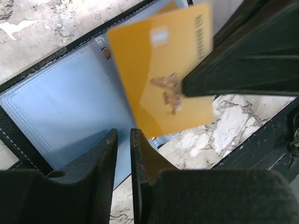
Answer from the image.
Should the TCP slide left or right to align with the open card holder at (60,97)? left
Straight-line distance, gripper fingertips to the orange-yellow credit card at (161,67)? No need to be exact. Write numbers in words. five centimetres
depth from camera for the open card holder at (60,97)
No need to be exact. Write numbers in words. thirteen centimetres
